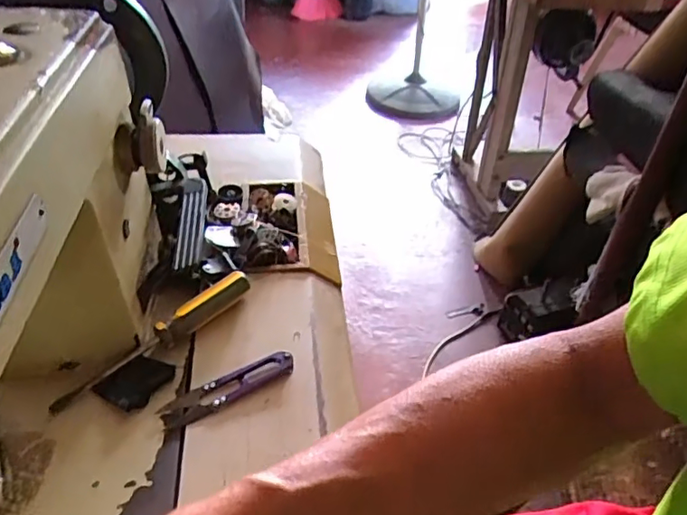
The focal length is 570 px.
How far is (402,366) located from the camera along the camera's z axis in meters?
1.408

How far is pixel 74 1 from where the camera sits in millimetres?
441

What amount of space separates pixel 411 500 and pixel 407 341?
1.235 m

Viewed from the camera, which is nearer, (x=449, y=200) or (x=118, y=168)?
(x=118, y=168)

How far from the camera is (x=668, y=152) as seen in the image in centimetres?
88.1

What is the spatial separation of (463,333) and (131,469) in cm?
126.7

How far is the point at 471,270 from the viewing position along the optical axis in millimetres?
1744

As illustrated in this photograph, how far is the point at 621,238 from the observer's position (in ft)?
3.203

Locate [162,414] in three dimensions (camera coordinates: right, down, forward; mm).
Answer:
(-126, 109, 403)

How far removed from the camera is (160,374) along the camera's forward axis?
424mm

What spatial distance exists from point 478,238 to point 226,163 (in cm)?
132.2

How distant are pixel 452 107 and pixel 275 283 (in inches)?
90.90

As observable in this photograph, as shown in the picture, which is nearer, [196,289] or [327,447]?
[327,447]

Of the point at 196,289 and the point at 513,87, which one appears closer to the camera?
the point at 196,289

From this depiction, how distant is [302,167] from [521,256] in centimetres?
105.6

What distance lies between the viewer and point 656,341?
10.28 inches

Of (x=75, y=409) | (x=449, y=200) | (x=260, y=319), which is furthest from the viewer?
(x=449, y=200)

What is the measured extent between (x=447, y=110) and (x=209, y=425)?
2442mm

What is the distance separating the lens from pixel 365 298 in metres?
1.622

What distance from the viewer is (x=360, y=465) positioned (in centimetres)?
26.2

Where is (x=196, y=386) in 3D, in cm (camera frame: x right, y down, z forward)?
(-10.6, 9.3, 41.8)

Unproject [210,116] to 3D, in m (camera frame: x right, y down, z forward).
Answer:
(-0.333, -0.354, 1.443)

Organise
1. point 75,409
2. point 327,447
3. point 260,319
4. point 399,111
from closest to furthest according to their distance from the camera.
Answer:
point 327,447
point 75,409
point 260,319
point 399,111
